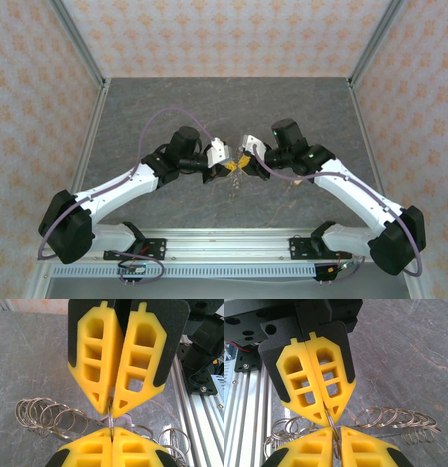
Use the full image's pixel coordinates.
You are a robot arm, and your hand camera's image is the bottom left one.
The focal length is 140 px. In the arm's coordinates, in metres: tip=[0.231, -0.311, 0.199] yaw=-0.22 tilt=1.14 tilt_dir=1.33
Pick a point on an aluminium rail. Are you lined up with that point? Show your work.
Aluminium rail: pixel (206, 404)
Going straight down, the gripper lands at: (112, 434)
Error right in the image ≈ 0.227 m
Error up in the image ≈ 0.135 m
Image right, in the arm's axes = (cos(yaw), sin(yaw)) = (cos(-0.22), sin(-0.22)) = (0.976, -0.218)
Image up, in the arm's axes = (-sin(yaw), cos(yaw)) = (0.218, 0.976)
Move = error right × image right + error up × image up = 0.227 × (0.976, -0.218) + 0.135 × (0.218, 0.976) = (0.251, 0.082) m
New position = tip + move = (0.231, -0.311) + (0.251, 0.082) = (0.482, -0.229) m
Length of the move = √(0.251² + 0.082²) = 0.264 m
Lined up (within 0.02 m)? 0.264 ≥ 0.02, so no
